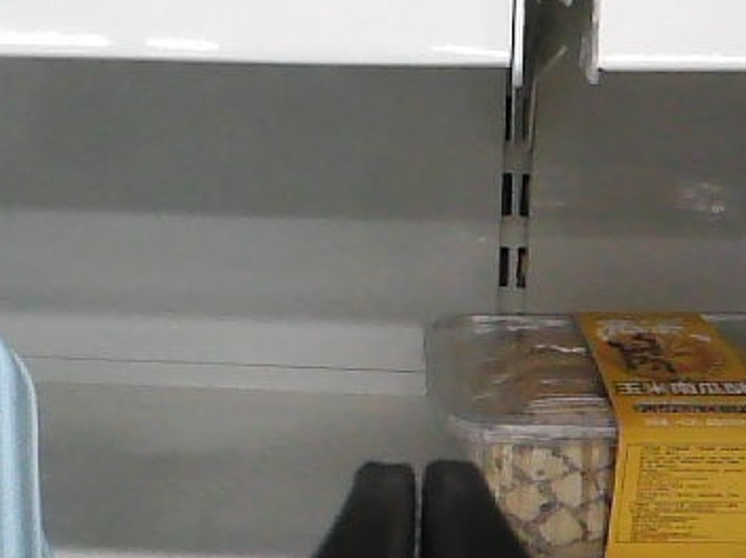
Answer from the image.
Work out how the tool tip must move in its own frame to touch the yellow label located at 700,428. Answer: 0.128 m right, 0.162 m down, 0.312 m forward
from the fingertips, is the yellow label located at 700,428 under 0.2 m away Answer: No
